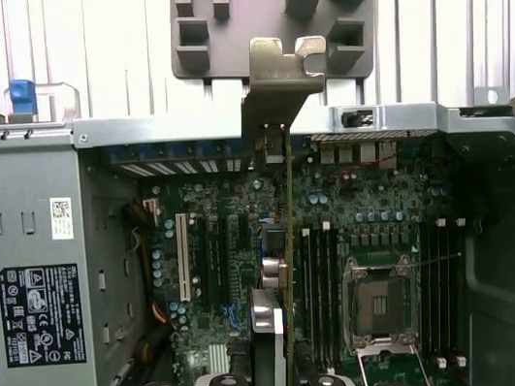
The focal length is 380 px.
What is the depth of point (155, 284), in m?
0.380
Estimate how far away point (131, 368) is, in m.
0.308
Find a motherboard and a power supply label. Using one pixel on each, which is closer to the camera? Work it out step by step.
Motherboard: pixel (378, 227), depth ≈ 39.0 cm
Power supply label: pixel (40, 295), depth ≈ 23.8 cm
Compare the depths: 23.8 < 39.0
Closer: power supply label
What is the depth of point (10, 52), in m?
0.389
